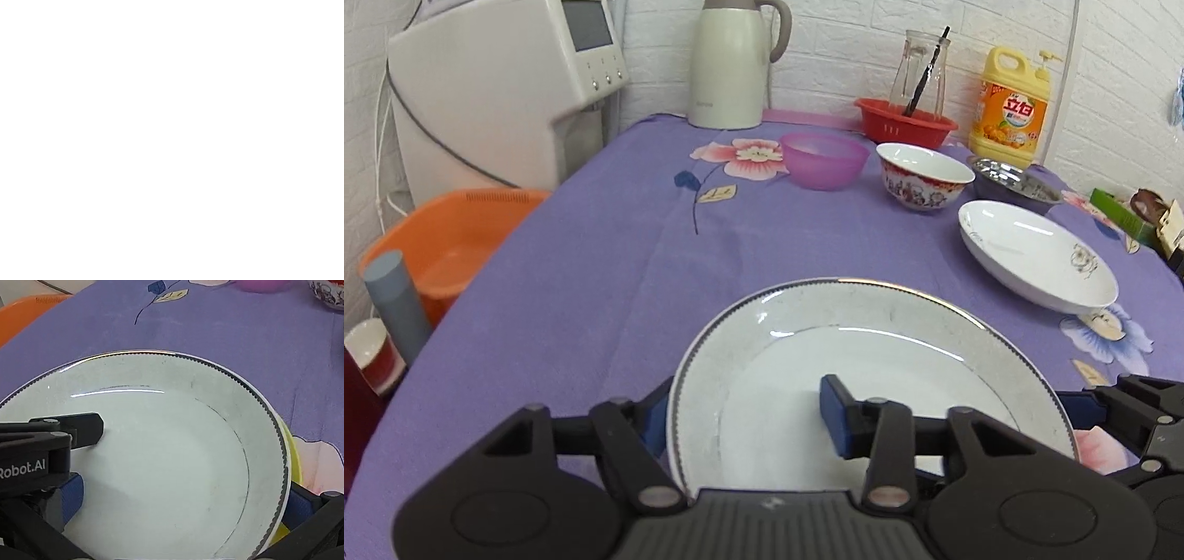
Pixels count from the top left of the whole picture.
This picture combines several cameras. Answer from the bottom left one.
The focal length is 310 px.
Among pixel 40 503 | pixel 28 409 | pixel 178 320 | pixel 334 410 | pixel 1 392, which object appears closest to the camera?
pixel 40 503

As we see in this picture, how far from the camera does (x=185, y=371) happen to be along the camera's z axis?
17.5cm

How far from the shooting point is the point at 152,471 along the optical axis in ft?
0.496

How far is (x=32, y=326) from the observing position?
15.58 inches

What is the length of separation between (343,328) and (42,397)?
11.34 inches

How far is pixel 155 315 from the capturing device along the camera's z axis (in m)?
0.354

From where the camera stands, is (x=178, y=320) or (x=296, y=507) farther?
(x=178, y=320)

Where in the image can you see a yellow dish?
(296, 462)

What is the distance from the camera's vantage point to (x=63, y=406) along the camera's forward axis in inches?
7.08

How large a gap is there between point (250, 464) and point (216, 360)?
148 mm

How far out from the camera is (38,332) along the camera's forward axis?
0.378 m

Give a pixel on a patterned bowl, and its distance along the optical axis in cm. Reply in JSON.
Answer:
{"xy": [342, 281], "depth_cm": 26.3}

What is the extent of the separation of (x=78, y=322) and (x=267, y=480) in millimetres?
336

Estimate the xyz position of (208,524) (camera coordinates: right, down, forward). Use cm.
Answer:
(1.5, 4.5, 12.8)

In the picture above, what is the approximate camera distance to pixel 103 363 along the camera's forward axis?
18.5 centimetres

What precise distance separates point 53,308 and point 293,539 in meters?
0.465

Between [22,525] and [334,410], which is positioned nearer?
[22,525]

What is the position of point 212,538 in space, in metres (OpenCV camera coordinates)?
(0.016, 0.049, 0.122)

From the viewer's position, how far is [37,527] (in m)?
0.071
